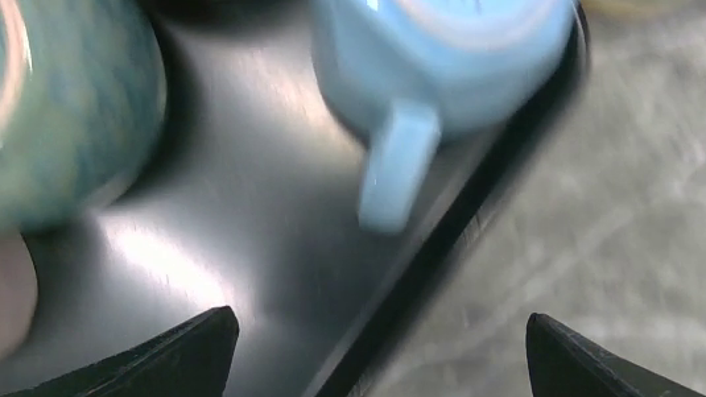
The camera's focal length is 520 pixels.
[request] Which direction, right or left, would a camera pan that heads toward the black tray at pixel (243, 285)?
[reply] left
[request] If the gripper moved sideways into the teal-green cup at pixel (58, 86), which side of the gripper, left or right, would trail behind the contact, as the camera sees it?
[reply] right
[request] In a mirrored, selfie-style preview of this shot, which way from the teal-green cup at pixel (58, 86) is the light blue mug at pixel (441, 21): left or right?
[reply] left
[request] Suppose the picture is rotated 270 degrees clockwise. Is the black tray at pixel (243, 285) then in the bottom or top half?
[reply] bottom
